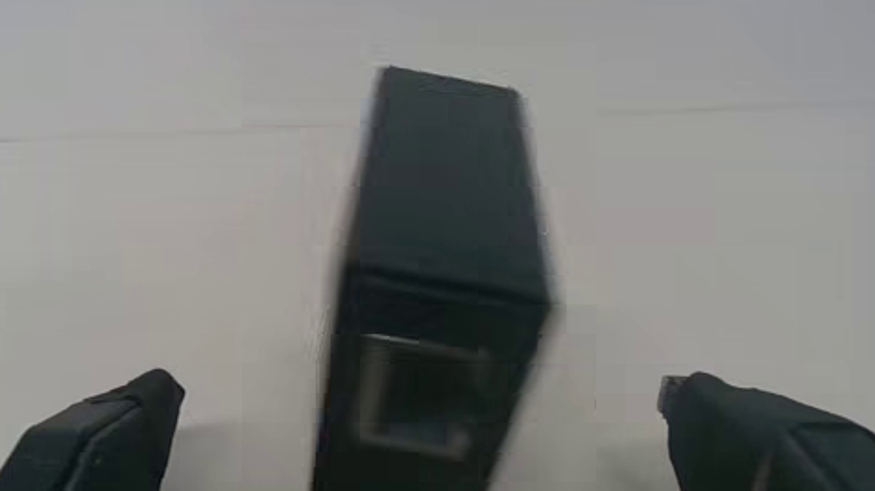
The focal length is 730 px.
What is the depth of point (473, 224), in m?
0.07
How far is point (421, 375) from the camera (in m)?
0.07
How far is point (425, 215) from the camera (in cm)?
7.3
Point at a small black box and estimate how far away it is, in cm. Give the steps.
Location: (432, 336)
Opposite edges: (330, 336), (528, 373)
Size in pixels = √((528 − 330)² + (373 − 336)²) = 201 px
True size ≈ 2.0 cm
Depth = focal length × true size / size in pixels = 730 × 2.0 / 201 = 7.3 cm
